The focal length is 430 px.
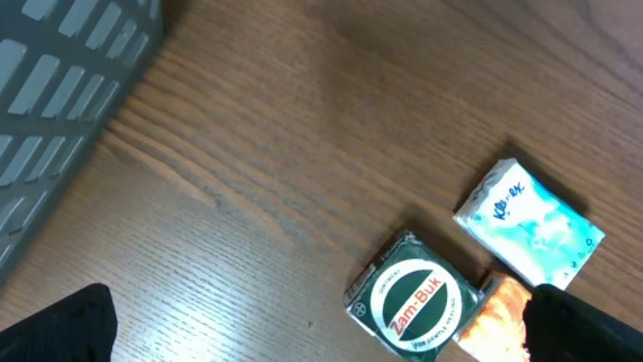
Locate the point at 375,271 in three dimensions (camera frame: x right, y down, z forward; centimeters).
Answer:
(3.4, 5.6, 26.9)

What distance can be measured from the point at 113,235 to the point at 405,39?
0.238 m

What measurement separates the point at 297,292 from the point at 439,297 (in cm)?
9.2

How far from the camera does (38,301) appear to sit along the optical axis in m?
0.283

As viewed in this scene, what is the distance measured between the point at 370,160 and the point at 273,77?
86 mm

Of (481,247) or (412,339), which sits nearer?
(412,339)

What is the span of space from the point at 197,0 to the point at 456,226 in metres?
0.234

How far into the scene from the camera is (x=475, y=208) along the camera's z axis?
0.267m

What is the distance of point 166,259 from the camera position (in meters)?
0.285

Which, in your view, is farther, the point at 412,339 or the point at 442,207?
the point at 442,207

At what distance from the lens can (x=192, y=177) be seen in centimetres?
28.4

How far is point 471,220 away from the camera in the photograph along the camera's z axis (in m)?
0.265

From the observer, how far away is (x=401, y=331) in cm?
26.3

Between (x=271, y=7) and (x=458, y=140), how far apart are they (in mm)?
157

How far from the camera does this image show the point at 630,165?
11.55 inches

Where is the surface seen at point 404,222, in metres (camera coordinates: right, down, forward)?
(0.056, 0.028, 0.289)

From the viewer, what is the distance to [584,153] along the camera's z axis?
0.959ft

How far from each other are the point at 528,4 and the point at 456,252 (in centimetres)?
17.9

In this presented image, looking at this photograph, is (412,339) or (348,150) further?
(348,150)

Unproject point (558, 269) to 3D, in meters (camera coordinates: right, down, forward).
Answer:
(0.145, 0.054, 0.262)

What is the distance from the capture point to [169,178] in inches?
11.17
